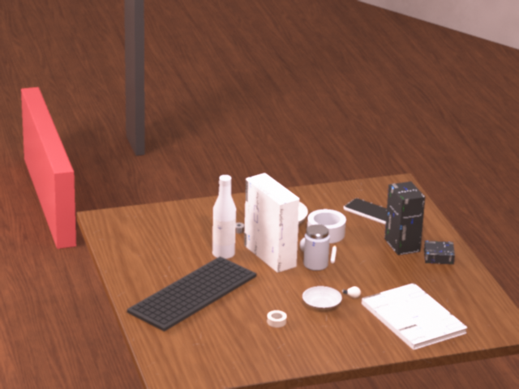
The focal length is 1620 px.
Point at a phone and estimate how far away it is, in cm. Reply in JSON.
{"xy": [366, 210], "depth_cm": 460.2}
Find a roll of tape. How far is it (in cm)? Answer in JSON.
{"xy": [276, 322], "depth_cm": 406.4}
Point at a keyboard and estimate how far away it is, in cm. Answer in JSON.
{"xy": [191, 293], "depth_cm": 416.9}
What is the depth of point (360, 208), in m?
4.609
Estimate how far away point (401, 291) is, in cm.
420.7
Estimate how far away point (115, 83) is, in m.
6.944
